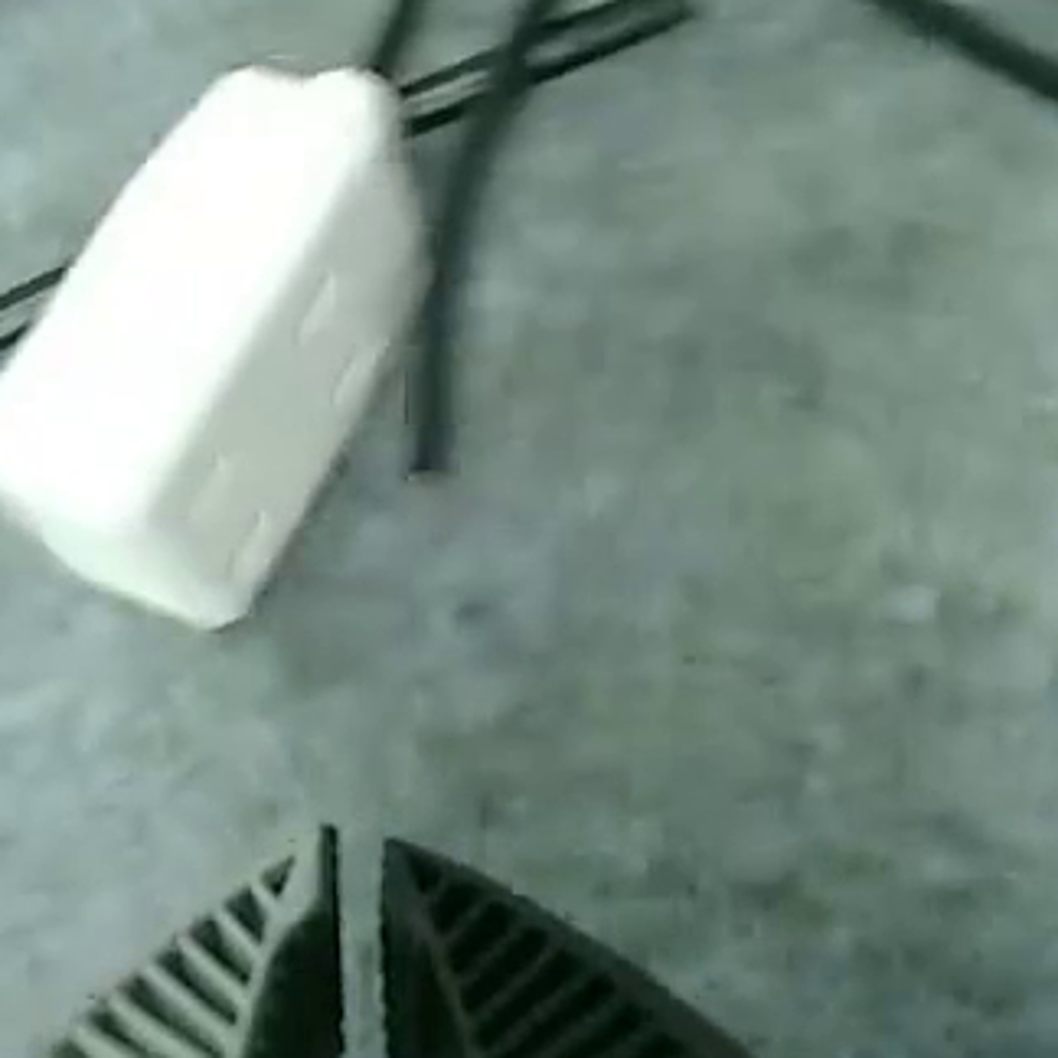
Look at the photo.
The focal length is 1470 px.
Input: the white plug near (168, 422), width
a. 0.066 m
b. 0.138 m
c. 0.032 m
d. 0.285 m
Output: c
